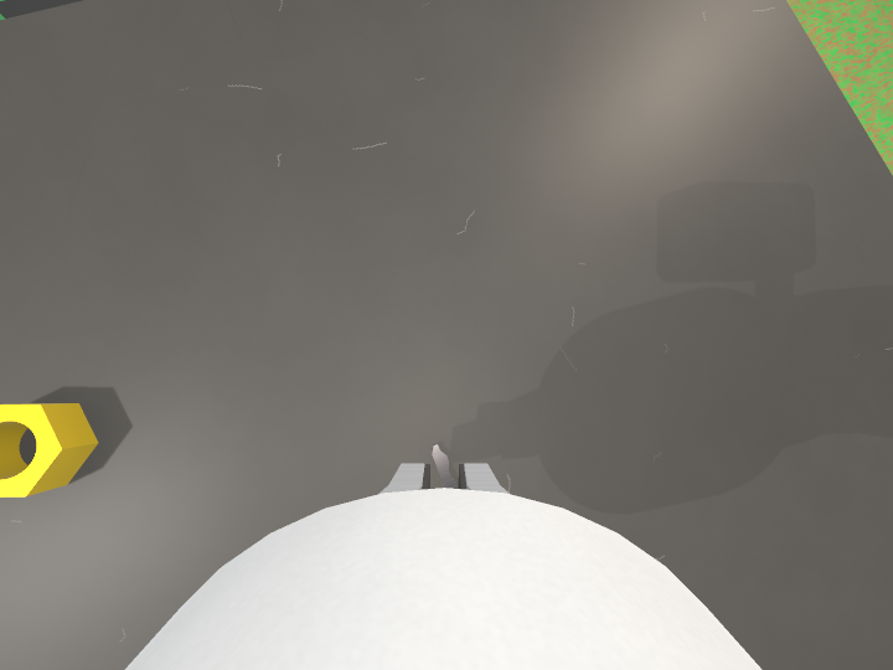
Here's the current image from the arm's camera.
- Under 20 centimetres from my fingertips to pixel <535, 20>?
- no
- Forward gap along the approach axis between gripper tips and pixel <824, 154>? Use cm. Round it. Say it as you would aloud.
- nine centimetres
- The distance from the gripper fingertips to the nut is what? Use cm. Round it. Say it as you would aloud.
- fourteen centimetres
- What's the left-right and up-down distance between where the gripper is pointing and pixel <196, 319>? Use cm. Round it. Say it as you would aloud.
- left by eleven centimetres, then up by six centimetres
